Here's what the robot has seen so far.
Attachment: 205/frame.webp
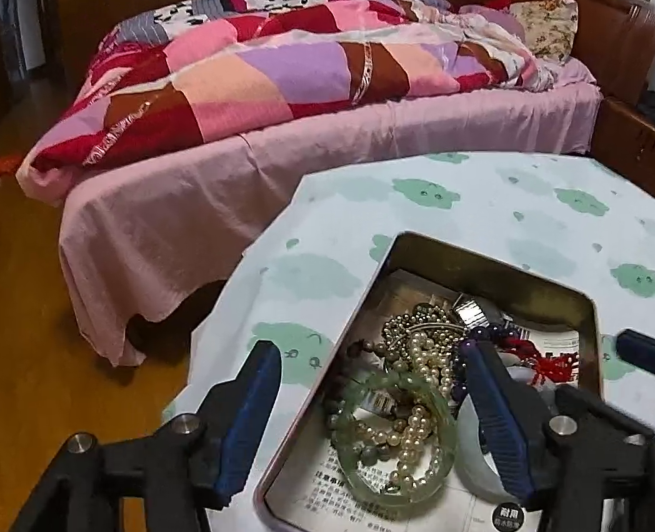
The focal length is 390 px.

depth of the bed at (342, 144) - 82.3 cm
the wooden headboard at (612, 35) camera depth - 111.0 cm
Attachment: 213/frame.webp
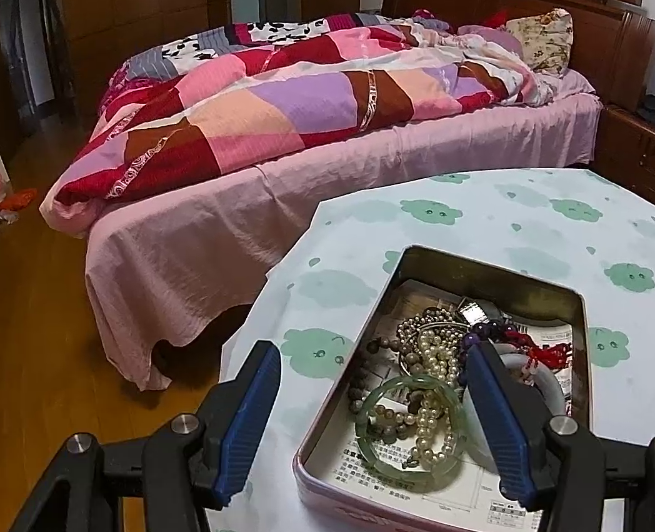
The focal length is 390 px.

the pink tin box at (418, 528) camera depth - 14.2 cm
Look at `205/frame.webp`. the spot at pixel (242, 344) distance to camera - 23.7 cm
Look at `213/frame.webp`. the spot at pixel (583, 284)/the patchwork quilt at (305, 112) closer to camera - The spot at pixel (583, 284)
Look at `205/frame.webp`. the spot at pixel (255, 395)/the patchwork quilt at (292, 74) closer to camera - The spot at pixel (255, 395)
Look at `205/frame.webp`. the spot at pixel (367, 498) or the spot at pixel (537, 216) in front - The spot at pixel (367, 498)
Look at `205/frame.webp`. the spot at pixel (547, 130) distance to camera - 114.6 cm
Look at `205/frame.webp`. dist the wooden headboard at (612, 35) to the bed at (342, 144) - 144.1 cm
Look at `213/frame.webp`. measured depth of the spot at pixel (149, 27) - 233.6 cm
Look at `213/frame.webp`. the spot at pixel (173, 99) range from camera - 95.1 cm
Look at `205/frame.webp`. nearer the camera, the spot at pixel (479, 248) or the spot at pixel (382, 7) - The spot at pixel (479, 248)
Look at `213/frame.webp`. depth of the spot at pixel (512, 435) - 7.4 cm
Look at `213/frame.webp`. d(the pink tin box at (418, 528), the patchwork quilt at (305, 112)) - 85.6 cm
